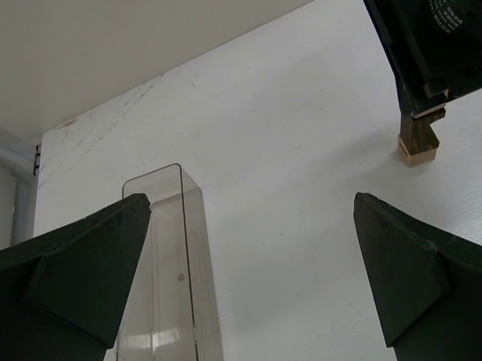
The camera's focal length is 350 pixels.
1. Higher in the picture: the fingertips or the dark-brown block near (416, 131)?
The dark-brown block near (416, 131) is higher in the picture.
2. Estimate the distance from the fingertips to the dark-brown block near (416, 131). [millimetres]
Estimated at 237 mm.
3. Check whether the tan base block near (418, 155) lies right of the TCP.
Yep
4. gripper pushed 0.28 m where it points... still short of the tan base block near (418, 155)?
Nope
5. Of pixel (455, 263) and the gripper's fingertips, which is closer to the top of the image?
The gripper's fingertips are closer to the top edge than pixel (455, 263).
